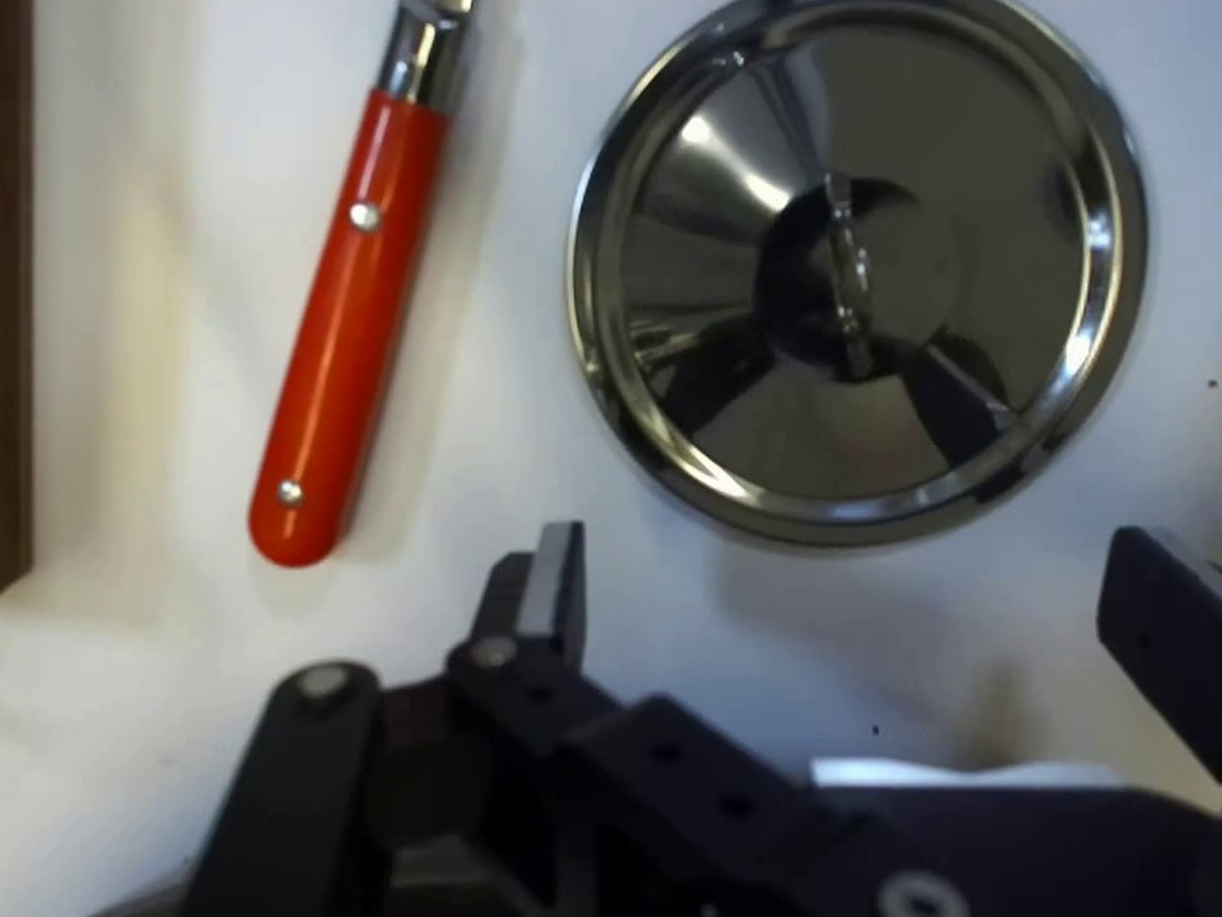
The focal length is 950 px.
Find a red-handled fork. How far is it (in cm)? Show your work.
Pixel: (351, 334)
Edge pixels: (320, 260), (413, 285)
Apparent size = sqrt((413 - 320)**2 + (285 - 260)**2) = 96 px
Real size ~ 1.6 cm
Distance = focal length * real size / apparent size = 950 * 1.6 / 96 = 15.8 cm
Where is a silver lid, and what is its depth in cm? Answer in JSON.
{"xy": [855, 259], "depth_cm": 16.6}
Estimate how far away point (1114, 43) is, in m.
0.156
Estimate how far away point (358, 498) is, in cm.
18.5
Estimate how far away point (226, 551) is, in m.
0.189
